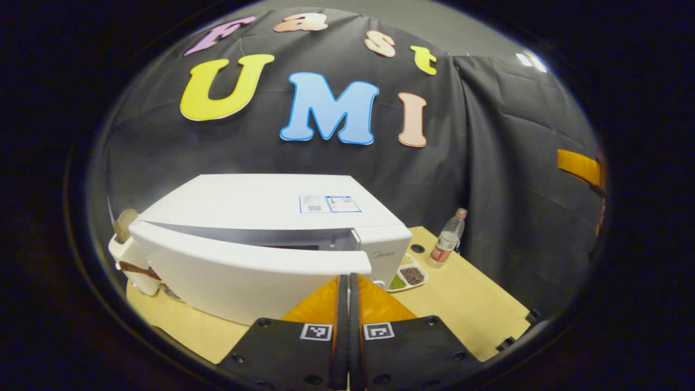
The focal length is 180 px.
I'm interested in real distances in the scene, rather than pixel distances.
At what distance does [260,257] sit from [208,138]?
546 millimetres

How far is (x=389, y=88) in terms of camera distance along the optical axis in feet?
2.01

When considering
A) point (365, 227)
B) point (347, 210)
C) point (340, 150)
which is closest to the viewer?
point (365, 227)

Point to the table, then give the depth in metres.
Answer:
(461, 303), 0.323 metres

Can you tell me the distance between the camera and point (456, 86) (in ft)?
2.28

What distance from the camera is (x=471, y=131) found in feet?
2.37

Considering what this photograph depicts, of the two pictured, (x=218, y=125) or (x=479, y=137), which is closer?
(x=218, y=125)

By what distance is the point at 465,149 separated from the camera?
2.514 ft

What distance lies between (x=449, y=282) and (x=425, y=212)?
493 mm

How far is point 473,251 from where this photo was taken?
0.71m

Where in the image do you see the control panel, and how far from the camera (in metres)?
(387,255), 0.216 metres

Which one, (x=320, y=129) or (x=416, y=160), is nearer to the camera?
(x=320, y=129)

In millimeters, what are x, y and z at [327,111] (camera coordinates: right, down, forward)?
(-73, -361, 553)

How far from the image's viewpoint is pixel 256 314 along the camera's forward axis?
0.467 feet

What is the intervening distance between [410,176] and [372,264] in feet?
2.13

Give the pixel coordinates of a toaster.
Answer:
(127,247)

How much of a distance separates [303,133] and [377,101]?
350 millimetres

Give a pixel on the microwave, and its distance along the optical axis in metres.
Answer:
[283,217], 0.216 metres

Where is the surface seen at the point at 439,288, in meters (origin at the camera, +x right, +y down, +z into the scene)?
(0.271, 0.298, 0.399)

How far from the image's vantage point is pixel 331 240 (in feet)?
0.71

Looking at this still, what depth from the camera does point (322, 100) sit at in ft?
1.74
